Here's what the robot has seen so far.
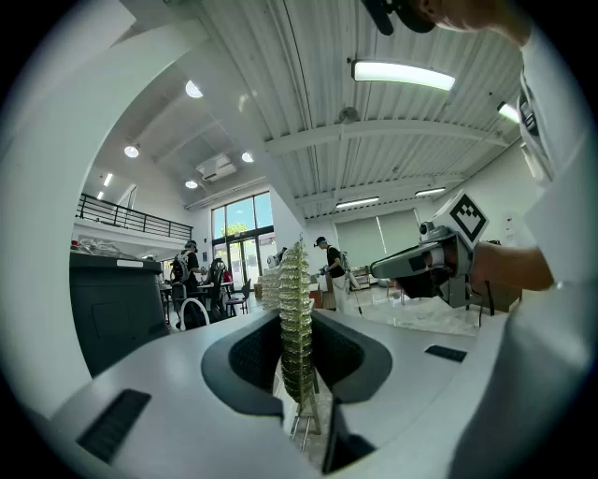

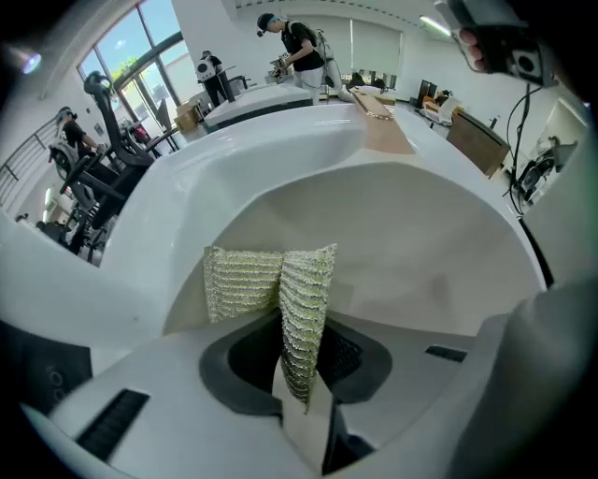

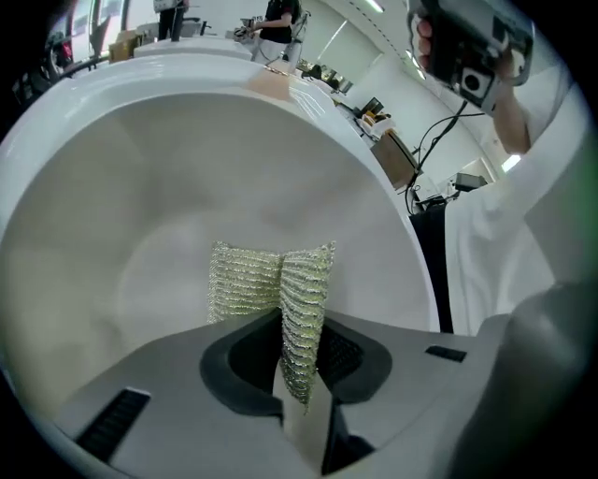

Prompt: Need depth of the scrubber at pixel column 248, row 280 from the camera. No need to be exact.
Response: Approximately 0.1 m.

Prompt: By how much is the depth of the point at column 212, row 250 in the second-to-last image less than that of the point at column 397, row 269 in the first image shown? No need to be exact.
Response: 0.1 m.

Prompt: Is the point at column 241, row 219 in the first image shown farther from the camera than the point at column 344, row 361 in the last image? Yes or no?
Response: Yes.

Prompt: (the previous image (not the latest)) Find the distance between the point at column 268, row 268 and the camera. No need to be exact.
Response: Approximately 0.1 m.

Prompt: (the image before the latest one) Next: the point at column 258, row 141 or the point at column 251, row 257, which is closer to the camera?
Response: The point at column 251, row 257.

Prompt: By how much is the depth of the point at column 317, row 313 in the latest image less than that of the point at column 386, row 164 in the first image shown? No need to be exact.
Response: 2.3 m.

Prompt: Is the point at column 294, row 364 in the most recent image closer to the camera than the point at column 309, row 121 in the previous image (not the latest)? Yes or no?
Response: Yes.

